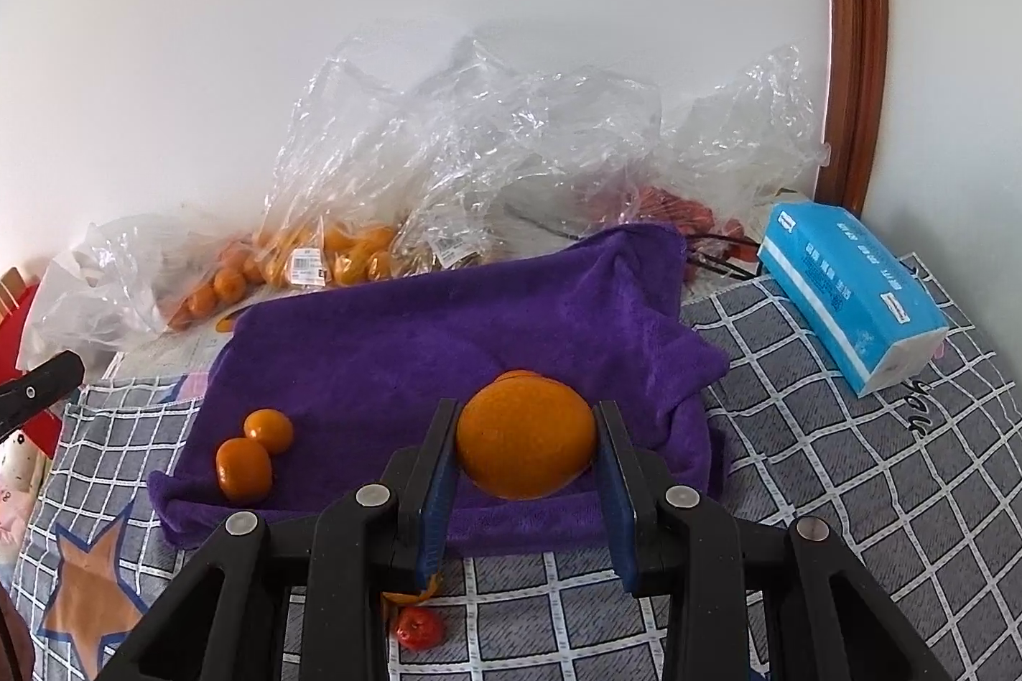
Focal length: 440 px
| the big orange located at (x=525, y=432) measured width | 33 mm |
| more distant: the purple towel located at (x=361, y=363) or the blue tissue pack | the purple towel |
